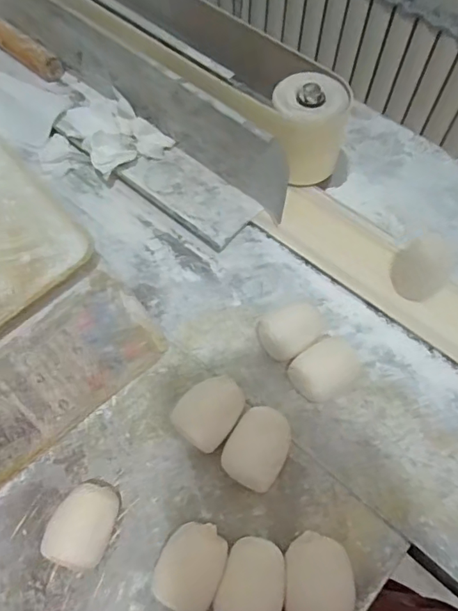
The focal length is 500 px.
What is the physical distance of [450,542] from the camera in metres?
0.417

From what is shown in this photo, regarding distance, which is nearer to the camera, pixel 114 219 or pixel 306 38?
pixel 114 219

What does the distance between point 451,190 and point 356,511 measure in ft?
1.257

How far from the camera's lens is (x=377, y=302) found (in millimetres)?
516

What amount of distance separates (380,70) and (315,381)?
1.082 meters

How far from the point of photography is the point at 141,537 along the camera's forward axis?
0.419 m

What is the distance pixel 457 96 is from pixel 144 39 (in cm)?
90.0

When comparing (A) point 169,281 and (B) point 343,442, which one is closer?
(B) point 343,442

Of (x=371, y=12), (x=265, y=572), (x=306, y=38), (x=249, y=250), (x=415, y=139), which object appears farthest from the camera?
(x=306, y=38)

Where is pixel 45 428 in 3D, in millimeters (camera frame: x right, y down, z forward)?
(-162, 108, 441)

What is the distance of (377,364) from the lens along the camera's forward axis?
49.1 cm

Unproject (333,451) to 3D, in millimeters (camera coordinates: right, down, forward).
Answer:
(94, 131, 451)

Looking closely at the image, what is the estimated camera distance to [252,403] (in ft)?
1.545

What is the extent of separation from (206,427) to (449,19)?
3.459 feet

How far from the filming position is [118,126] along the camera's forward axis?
602 millimetres

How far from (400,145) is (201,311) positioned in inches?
12.92

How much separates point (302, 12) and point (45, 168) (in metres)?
1.008

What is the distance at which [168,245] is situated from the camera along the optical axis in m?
0.549

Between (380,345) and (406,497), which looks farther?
(380,345)

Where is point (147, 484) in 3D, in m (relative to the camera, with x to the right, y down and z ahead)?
(-0.072, 0.156, 0.438)

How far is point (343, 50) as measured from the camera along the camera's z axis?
1287 mm

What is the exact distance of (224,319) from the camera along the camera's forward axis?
0.513m

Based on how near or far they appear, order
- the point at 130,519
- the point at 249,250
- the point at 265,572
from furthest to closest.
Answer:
the point at 249,250 > the point at 130,519 > the point at 265,572
